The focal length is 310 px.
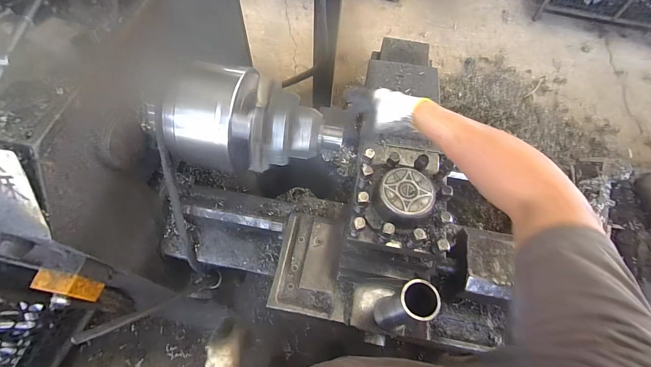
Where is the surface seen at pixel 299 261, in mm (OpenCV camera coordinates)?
(-53, 157, 637)

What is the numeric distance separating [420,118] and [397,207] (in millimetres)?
136

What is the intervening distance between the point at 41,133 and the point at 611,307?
2.065ft

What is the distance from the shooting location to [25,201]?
16.26 inches

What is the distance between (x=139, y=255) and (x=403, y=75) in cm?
73.5

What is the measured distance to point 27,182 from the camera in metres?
0.40

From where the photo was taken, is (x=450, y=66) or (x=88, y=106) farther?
(x=450, y=66)

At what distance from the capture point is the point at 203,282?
2.625 ft

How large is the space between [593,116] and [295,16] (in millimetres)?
2033

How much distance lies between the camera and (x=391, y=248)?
0.48 meters

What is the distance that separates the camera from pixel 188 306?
4.431 ft

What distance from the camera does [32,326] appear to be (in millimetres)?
1046

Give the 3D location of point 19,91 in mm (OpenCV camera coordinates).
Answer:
(-408, -123, 419)

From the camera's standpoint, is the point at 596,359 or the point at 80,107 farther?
the point at 80,107

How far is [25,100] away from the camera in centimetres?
41.8

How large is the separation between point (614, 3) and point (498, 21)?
660 mm

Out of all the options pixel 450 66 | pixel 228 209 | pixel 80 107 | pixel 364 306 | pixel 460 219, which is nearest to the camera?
pixel 80 107

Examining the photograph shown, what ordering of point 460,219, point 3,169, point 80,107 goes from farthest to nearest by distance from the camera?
point 460,219
point 80,107
point 3,169

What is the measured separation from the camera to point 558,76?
2.08 meters

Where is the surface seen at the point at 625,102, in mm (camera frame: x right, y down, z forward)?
(1837, -493, 1925)

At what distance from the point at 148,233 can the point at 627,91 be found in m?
2.68

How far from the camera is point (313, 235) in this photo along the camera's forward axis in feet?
2.15

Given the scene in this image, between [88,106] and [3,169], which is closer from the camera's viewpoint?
[3,169]
